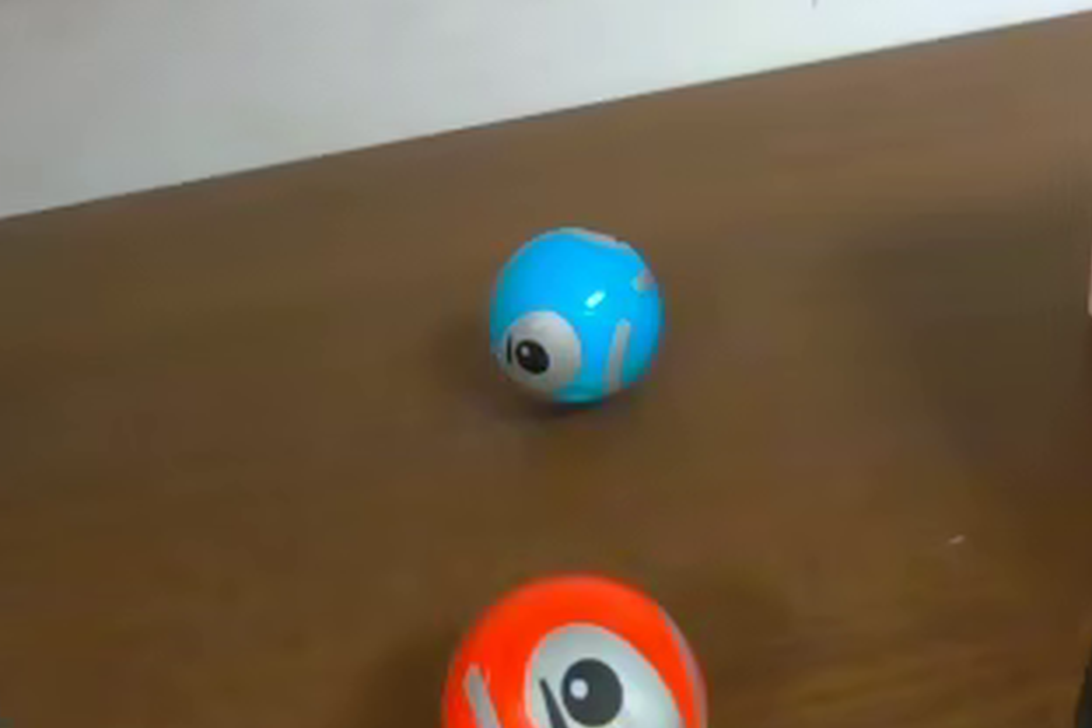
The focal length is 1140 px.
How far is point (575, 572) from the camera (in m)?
0.33
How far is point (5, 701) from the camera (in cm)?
32.9
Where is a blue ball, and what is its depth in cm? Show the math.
Location: (572, 299)
Endpoints: (491, 315), (663, 315)
Span in the image = 663 − 491 = 172 px
Real span ≈ 5.8 cm
Distance from the camera = focal length × real span / span in the image = 1140 × 5.8 / 172 = 38.4 cm
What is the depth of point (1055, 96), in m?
0.53
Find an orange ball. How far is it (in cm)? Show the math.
Location: (572, 684)
Endpoints: (442, 715), (705, 715)
Span in the image = 705 − 442 = 263 px
Real span ≈ 5.6 cm
Distance from the camera = focal length × real span / span in the image = 1140 × 5.6 / 263 = 24.3 cm
